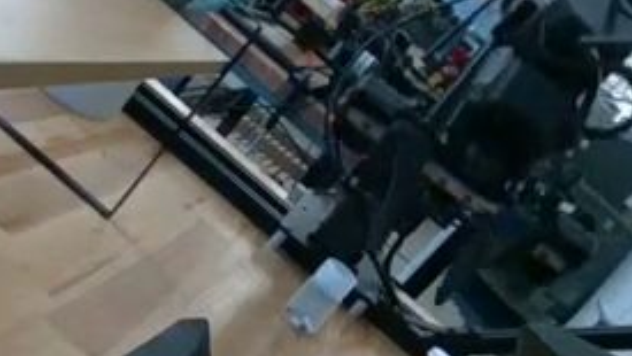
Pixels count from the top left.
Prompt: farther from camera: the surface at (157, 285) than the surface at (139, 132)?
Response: No.

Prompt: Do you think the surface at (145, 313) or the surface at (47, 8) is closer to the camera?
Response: surface at (47, 8)

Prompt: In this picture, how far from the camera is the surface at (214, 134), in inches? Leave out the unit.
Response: 33.9

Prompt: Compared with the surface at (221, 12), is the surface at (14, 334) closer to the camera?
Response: Yes.

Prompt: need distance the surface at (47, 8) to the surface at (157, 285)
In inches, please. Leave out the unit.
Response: 9.6

